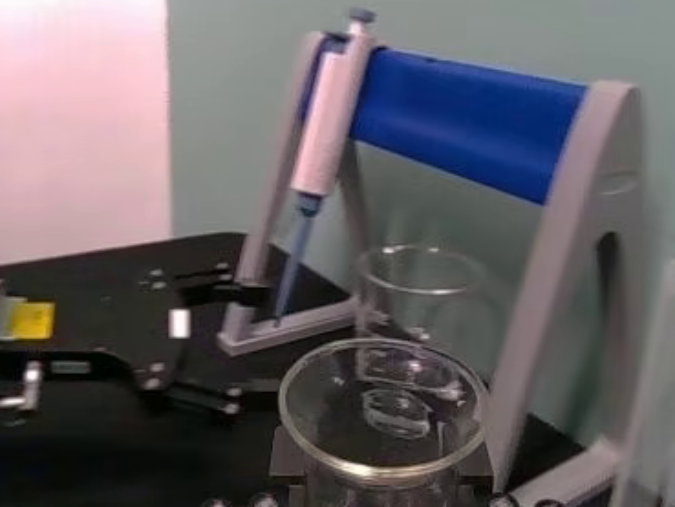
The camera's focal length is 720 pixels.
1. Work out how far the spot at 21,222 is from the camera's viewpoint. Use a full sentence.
From the lens, the spot at 21,222 is about 103.3 cm away.
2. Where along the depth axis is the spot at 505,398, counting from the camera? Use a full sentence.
From the viewpoint of this photo, the spot at 505,398 is 39.4 cm away.
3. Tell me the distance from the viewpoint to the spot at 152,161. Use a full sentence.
From the look of it, the spot at 152,161 is 109.4 cm from the camera.
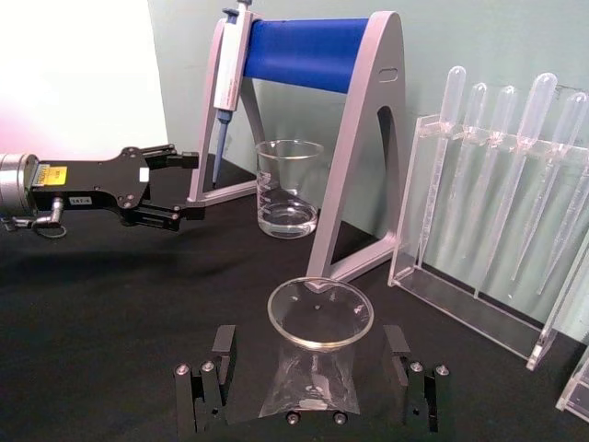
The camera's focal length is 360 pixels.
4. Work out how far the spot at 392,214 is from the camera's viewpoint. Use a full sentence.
From the lens, the spot at 392,214 is about 45.2 cm away.
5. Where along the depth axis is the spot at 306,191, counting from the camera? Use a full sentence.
From the viewpoint of this photo, the spot at 306,191 is 47.7 cm away.
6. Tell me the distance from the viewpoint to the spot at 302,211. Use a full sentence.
From the look of it, the spot at 302,211 is 48.9 cm from the camera.
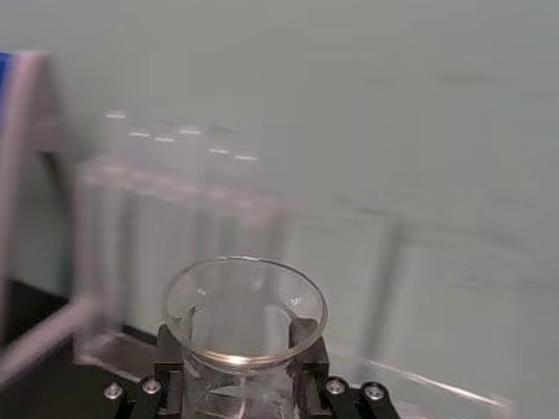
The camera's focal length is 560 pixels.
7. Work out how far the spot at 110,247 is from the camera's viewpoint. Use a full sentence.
From the lens, the spot at 110,247 is about 47.1 cm away.
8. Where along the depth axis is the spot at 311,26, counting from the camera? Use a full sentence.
From the viewpoint of this photo, the spot at 311,26 is 40.1 cm away.
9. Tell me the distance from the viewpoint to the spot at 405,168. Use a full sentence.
From the look of it, the spot at 405,168 is 41.0 cm from the camera.
